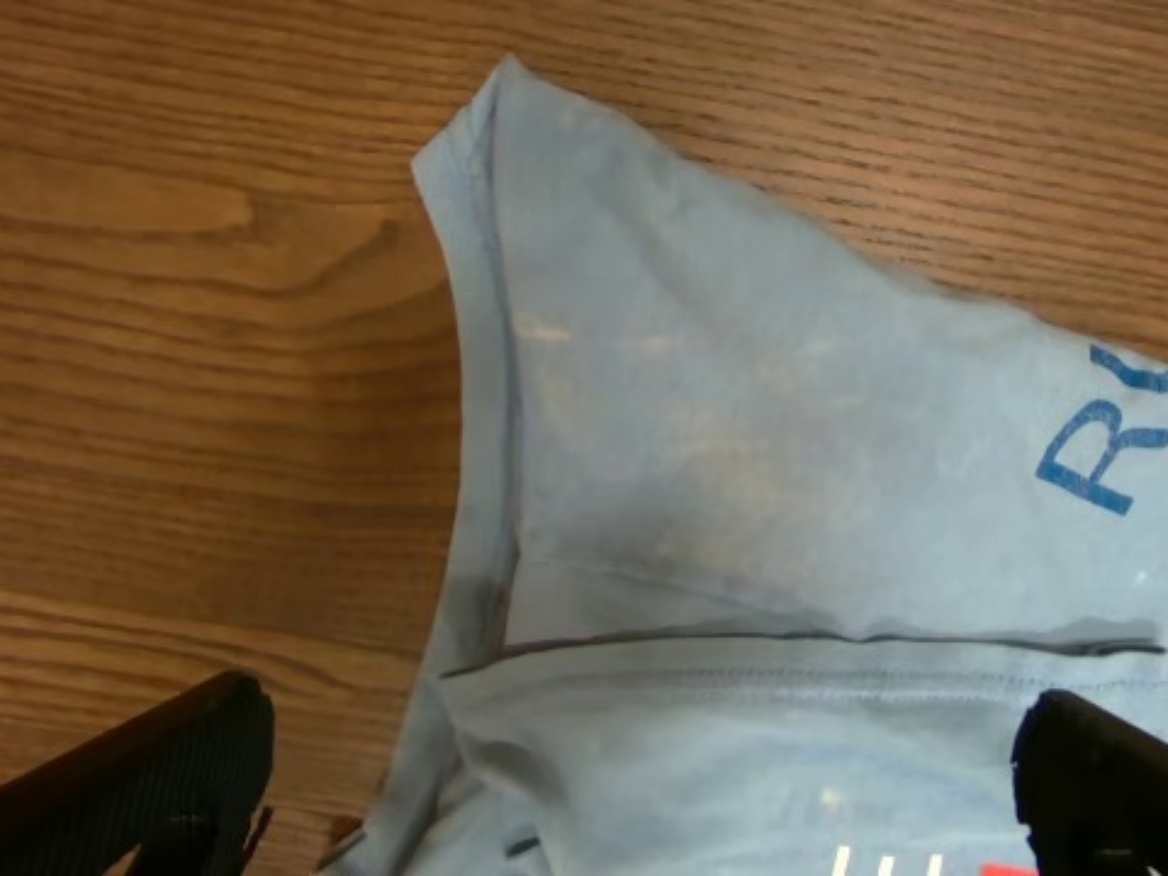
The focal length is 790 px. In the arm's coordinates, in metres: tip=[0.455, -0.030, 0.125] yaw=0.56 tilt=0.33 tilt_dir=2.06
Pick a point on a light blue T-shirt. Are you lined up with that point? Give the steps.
Light blue T-shirt: pixel (855, 509)
Spot straight below the gripper: (637, 501)
Offset right in the image ~ 0.059 m
Offset up in the image ~ 0.000 m
Image right, in the arm's axes = (cos(yaw), sin(yaw)) = (cos(0.56), sin(0.56)) = (0.847, 0.531)
Image up, in the arm's axes = (-sin(yaw), cos(yaw)) = (-0.531, 0.847)
Move = offset right * image right + offset up * image up = 0.059 * (0.847, 0.531) + 0.000 * (-0.531, 0.847) = (0.050, 0.031) m
Target = tip + move = (0.455, -0.030) + (0.050, 0.031) = (0.505, 0.001) m
Length of the move = sqrt(0.050**2 + 0.031**2) = 0.059 m
Lined up (within 0.02 m)? 0.059 >= 0.02, so no
